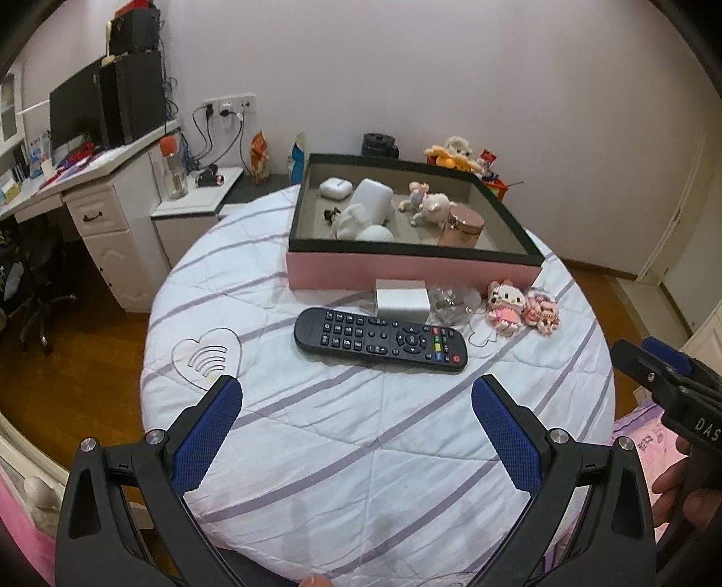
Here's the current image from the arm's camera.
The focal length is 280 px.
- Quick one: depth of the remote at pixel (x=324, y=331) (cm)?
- 22.3 centimetres or so.
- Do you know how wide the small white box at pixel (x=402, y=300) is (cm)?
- Somewhere near 4.8 centimetres.
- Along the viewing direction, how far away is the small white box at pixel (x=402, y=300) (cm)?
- 24.9 centimetres.
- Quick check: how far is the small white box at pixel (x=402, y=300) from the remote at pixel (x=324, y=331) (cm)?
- ~7.6 centimetres
